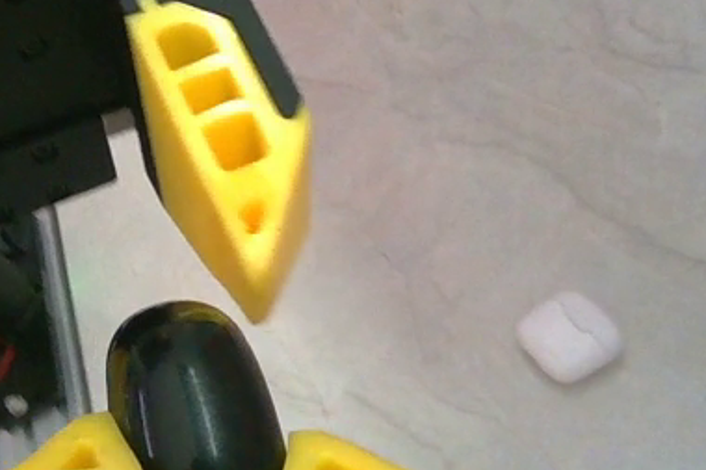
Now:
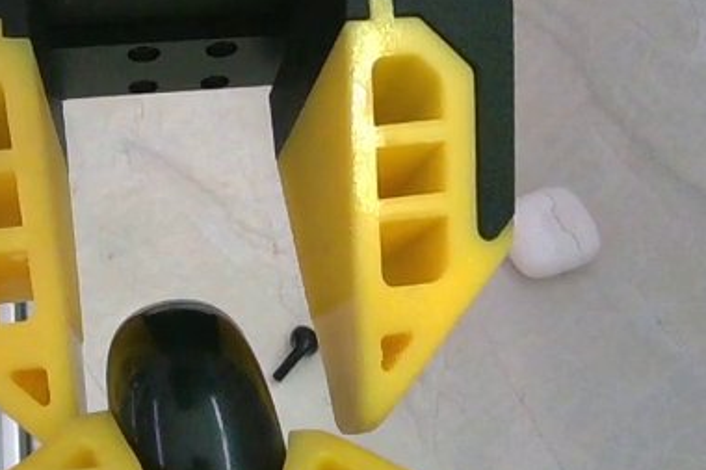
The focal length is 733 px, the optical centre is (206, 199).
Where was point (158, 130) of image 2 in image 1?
hidden
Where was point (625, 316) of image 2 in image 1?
[671, 401]
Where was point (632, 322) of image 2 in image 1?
[680, 405]
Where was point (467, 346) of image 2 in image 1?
[526, 465]
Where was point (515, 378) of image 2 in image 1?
out of view
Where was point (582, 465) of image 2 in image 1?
out of view
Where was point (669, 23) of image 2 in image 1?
[629, 119]
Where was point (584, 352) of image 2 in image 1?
[641, 446]
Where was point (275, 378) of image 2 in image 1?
out of view
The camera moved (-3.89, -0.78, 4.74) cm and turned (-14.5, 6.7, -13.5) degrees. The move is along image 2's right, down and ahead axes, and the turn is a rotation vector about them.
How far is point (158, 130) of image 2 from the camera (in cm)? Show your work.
Match in image 1: hidden, so can't triangulate
Depth ≈ 46.9 cm
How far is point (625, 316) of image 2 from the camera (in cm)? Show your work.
Match in image 1: (671, 401)
Lens distortion: small
With the camera's turn undone = (671, 401) rotated by (14.5, -6.7, 13.5) degrees = (508, 288)
Disparity in x = 508 - 625 = -117 px
Pixels from centre = 508 - 206 = 302 px
Depth = (focal length × move right - pixels from centre × move ahead) / disparity = (733 × (-3.89) - 302 × 4.74) / (-117) = (-2851.37 - 1431.48) / (-117) = -4282.85 / (-117) = 36.6 cm
